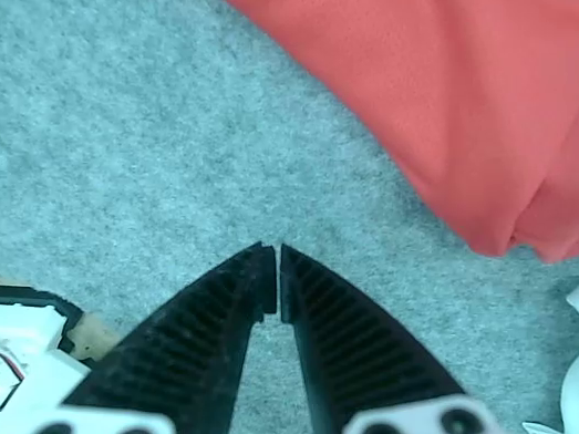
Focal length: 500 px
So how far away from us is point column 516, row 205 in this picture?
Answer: 139 millimeters
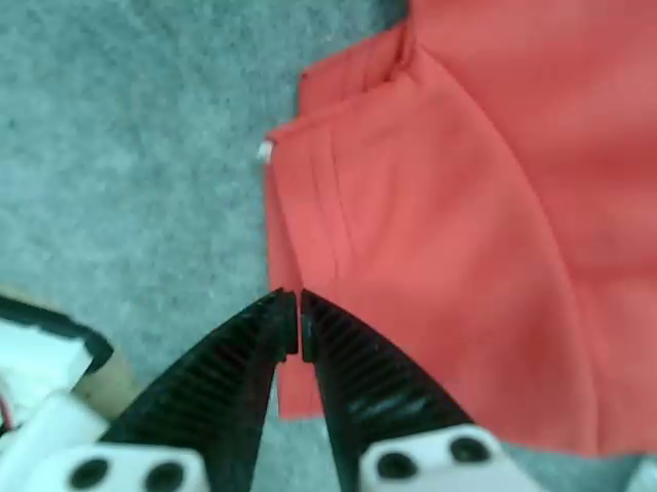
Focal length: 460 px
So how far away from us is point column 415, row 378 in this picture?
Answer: 96 millimeters
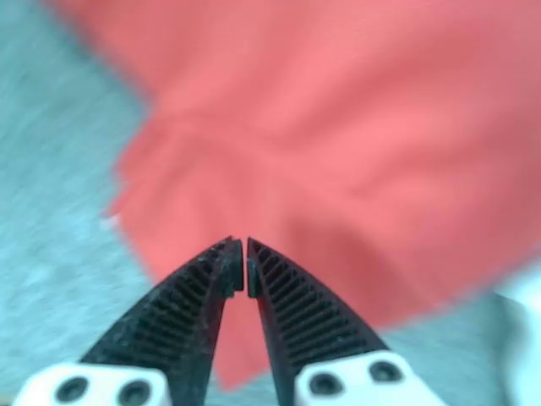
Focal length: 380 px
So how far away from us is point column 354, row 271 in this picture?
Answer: 172 millimeters
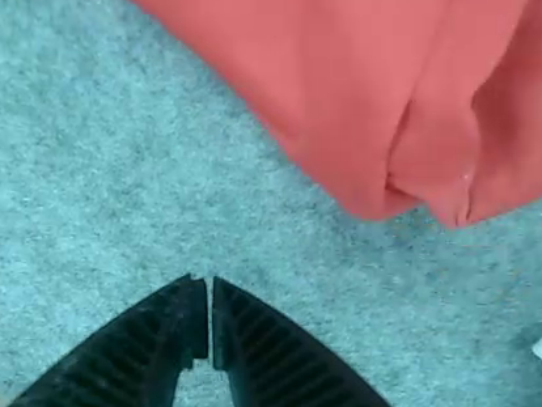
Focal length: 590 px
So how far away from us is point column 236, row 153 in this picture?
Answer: 161 millimeters
